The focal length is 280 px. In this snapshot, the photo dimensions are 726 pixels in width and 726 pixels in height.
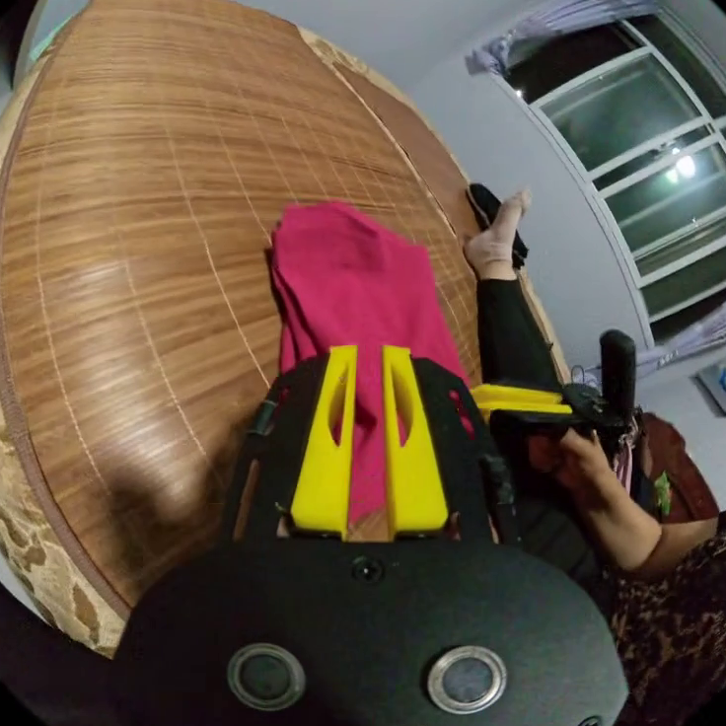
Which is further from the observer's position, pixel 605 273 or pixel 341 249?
pixel 605 273

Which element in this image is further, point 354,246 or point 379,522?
point 354,246

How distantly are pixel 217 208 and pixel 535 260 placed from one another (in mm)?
2258

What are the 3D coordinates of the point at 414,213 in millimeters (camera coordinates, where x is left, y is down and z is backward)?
(-113, -327, -551)

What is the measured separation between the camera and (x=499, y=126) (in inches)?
61.71

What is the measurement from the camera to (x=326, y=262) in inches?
11.80

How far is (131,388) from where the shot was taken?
152 millimetres

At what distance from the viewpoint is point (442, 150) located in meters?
1.089

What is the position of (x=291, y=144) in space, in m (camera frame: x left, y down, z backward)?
(0.114, -0.342, -0.348)

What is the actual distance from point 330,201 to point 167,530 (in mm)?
424

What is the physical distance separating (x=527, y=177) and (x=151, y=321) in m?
2.472

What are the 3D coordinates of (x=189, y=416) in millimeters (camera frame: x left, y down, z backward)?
(125, 39, -176)

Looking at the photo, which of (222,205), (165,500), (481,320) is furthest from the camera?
(481,320)

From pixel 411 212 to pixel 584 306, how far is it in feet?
6.501

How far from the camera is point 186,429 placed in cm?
17.2

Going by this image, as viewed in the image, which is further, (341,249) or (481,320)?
(481,320)

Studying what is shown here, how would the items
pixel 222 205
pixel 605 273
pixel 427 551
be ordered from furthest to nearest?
1. pixel 605 273
2. pixel 222 205
3. pixel 427 551

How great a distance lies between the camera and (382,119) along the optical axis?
0.679 meters

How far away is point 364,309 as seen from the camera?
32.6cm

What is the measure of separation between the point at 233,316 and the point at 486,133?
2.557 metres

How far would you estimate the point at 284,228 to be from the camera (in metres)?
0.262

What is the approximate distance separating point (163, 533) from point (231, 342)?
0.508 ft

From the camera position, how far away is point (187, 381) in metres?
0.183
